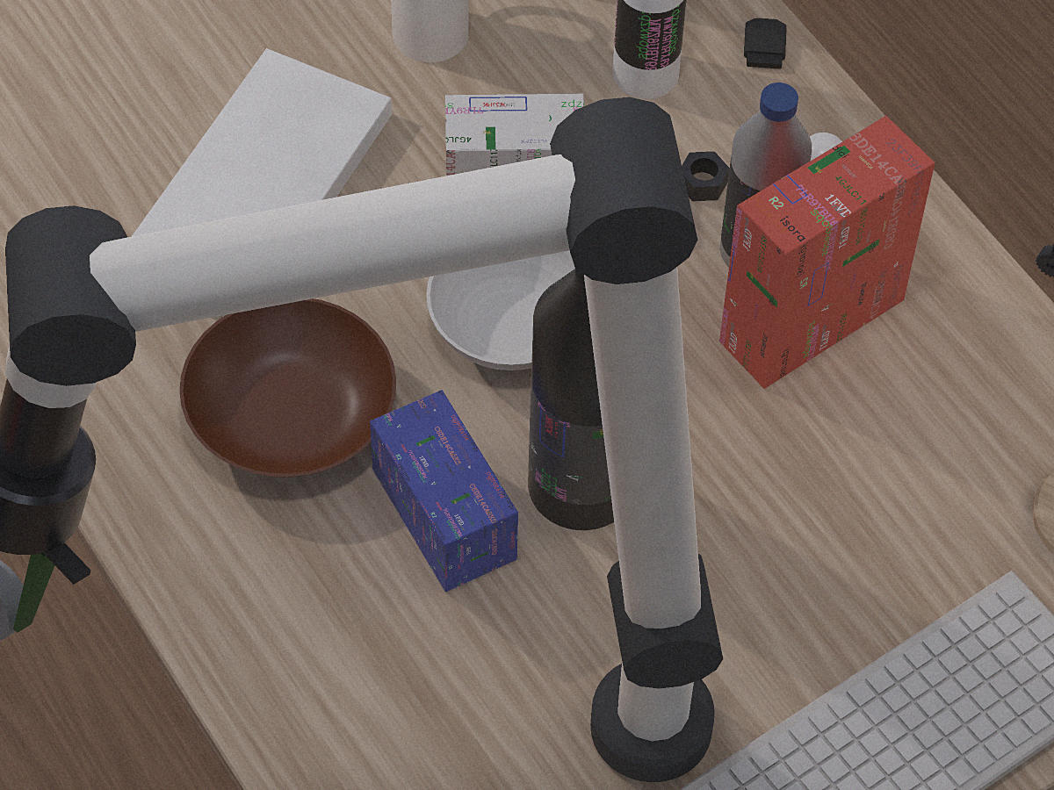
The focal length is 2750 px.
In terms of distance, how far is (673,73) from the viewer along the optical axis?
8.018 feet

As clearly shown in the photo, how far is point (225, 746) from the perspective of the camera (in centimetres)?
210.0

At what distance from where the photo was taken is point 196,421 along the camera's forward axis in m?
2.22

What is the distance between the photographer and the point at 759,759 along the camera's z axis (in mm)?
2082

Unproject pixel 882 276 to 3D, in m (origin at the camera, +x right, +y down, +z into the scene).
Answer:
(0.294, -0.098, 2.275)

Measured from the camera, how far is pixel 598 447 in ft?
6.91

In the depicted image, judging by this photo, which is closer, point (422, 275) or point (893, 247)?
point (422, 275)

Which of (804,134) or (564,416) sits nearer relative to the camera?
(564,416)

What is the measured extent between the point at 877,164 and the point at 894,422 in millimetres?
227

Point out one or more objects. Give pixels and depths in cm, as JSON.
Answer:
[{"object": "nut", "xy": [708, 167], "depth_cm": 240.5}]

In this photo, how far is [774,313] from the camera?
2.20 metres

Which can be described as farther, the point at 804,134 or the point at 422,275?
the point at 804,134

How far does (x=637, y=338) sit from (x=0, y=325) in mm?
863

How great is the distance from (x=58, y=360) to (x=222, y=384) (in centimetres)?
69.5

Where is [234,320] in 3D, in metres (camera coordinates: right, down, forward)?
(-0.242, -0.061, 2.275)

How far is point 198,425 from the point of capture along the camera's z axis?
2224mm

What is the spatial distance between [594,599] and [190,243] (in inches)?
28.05

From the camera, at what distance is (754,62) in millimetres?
2471
